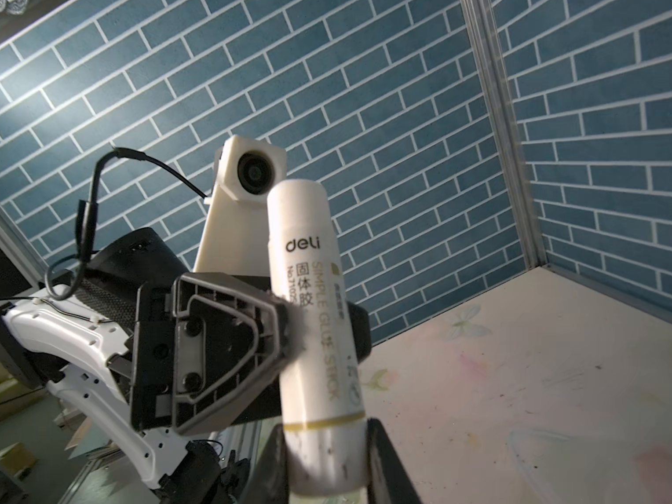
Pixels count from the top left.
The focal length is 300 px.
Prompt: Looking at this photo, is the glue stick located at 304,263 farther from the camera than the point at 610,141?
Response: No

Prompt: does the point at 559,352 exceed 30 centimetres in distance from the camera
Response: Yes

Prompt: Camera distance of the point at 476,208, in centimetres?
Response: About 71.2 centimetres.

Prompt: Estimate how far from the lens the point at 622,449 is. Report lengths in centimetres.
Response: Roughly 34.7 centimetres from the viewpoint.

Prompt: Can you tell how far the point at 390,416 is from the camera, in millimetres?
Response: 518 millimetres or so.

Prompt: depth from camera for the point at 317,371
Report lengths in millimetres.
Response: It's 83 millimetres away.

